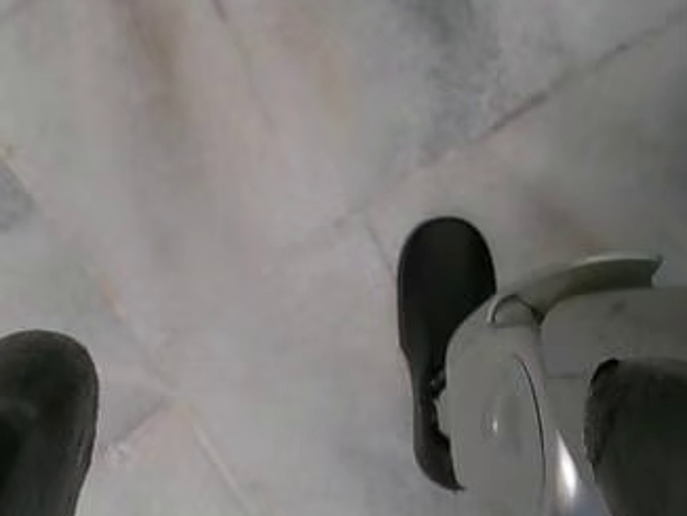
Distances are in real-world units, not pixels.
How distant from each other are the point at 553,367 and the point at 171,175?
0.415 meters

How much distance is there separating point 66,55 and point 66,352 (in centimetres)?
59.2

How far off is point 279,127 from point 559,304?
1.204 feet

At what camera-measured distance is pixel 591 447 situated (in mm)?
108

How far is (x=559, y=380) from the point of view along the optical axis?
28.0cm

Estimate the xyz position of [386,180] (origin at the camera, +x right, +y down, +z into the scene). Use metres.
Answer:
(0.032, -0.056, 0.643)

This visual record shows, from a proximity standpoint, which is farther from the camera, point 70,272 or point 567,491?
point 70,272

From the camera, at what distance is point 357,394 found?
64.8 centimetres

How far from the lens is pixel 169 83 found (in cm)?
63.8

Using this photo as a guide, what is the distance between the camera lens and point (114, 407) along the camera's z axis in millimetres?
641

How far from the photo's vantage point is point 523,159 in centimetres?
64.4

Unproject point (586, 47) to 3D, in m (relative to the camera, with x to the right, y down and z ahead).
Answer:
(0.175, -0.151, 0.644)

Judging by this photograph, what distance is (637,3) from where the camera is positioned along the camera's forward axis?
2.115 feet

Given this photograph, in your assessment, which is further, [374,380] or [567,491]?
[374,380]

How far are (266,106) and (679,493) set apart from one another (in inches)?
22.75

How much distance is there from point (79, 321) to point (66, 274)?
3.7cm

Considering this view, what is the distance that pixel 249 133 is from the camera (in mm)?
640

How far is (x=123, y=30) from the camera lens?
2.085ft

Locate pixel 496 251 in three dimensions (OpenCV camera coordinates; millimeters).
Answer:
(112, -4, 646)

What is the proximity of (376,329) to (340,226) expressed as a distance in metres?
0.082
